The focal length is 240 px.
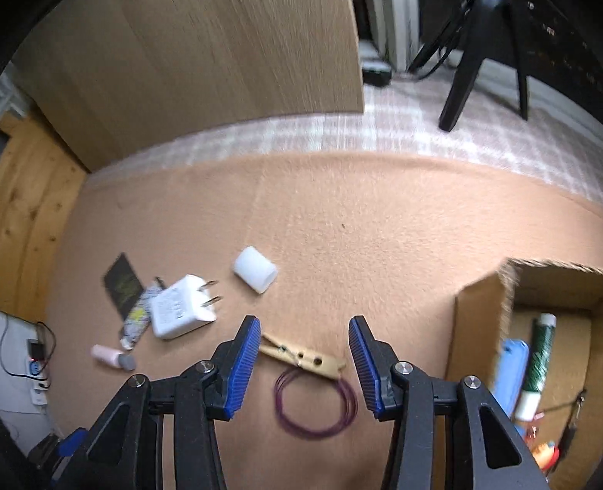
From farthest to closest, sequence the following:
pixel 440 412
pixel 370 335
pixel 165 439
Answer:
1. pixel 165 439
2. pixel 370 335
3. pixel 440 412

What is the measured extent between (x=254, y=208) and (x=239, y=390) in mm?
142

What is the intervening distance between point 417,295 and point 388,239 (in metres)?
0.042

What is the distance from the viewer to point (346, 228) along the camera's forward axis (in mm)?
162

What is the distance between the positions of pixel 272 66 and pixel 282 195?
0.419 feet

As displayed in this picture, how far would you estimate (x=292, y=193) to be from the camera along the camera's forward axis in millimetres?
183

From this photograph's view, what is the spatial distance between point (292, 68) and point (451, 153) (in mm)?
159

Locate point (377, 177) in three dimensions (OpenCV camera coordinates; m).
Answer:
(0.057, -0.052, 0.170)

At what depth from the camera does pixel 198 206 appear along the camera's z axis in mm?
206

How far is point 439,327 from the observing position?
0.407 feet

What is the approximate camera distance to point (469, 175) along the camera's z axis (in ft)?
0.496

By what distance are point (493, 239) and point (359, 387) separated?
13.8 centimetres

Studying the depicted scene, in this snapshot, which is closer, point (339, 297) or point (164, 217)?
point (339, 297)

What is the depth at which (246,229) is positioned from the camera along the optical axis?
0.183m

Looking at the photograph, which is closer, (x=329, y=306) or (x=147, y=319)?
(x=329, y=306)

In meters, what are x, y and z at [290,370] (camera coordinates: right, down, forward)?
(-0.007, 0.081, 0.138)

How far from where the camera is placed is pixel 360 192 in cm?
16.9

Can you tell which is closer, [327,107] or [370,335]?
[370,335]

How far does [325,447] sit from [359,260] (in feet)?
0.424

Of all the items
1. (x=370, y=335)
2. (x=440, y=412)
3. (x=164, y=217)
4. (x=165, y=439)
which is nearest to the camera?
(x=440, y=412)

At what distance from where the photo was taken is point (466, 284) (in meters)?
0.128

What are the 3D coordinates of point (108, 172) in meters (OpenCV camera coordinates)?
(-0.354, -0.142, 0.317)

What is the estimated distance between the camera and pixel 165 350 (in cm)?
16.6
